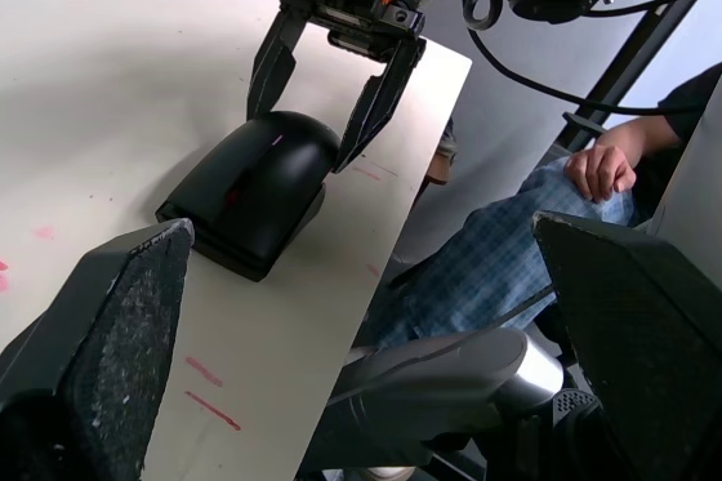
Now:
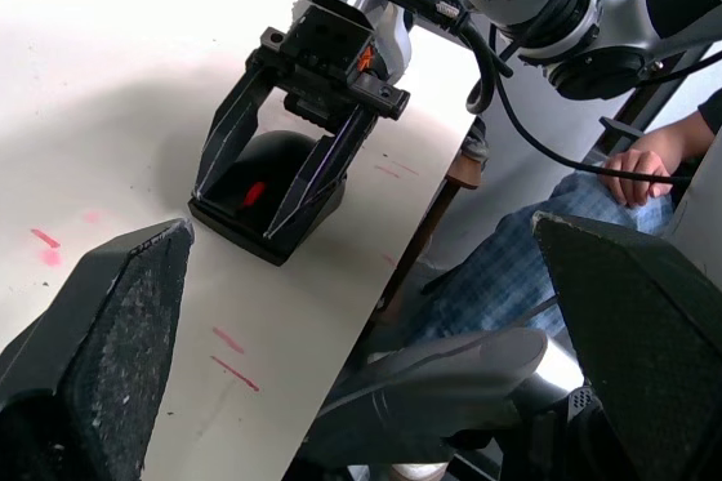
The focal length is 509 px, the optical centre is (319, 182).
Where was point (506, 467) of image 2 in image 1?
[491, 471]
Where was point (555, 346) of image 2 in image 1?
[533, 346]
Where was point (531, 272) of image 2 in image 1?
[500, 268]
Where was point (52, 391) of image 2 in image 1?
on the gripper
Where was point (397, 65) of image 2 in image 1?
moved
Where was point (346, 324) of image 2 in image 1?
[333, 344]
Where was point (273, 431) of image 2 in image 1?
[260, 477]
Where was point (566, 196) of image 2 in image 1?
[534, 191]
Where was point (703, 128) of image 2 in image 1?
[662, 124]
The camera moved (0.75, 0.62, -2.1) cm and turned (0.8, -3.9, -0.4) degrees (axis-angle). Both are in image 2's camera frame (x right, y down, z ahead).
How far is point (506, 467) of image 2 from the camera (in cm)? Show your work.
In image 1: (491, 471)
Lens distortion: small
With the camera's turn undone = (491, 471) rotated by (-0.8, 3.9, 0.4) degrees = (530, 490)
Shift in x = 530 - 506 = 24 px
Pixels from centre = 530 - 319 = 211 px
Depth = (focal length * move right - pixels from centre * move ahead) / shift = (509 * 0.75 - 211 * (-2.1)) / 24 = (381.75 - (-443.1)) / 24 = 824.85 / 24 = 34.4 cm
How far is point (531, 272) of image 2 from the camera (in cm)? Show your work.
In image 1: (500, 268)
Lens distortion: small
With the camera's turn undone = (500, 268) rotated by (-0.8, 3.9, 0.4) degrees = (540, 279)
Shift in x = 540 - 531 = 9 px, too small to triangulate
Depth: about 93.2 cm
